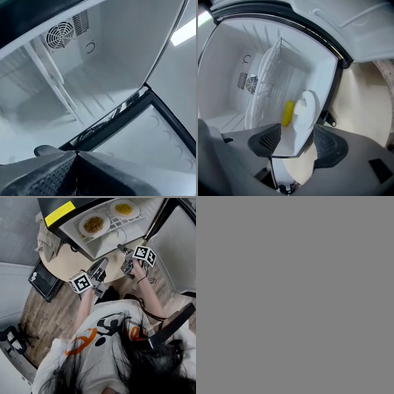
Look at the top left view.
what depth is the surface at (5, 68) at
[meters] ~0.283 m.
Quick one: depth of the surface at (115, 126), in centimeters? ~40.2 cm.
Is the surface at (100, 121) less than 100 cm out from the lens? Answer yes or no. Yes.
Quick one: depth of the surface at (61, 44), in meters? ~0.336 m.
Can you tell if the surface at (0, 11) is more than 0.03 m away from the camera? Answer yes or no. Yes.
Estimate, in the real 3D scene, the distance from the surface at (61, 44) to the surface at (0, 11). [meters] ~0.310 m.
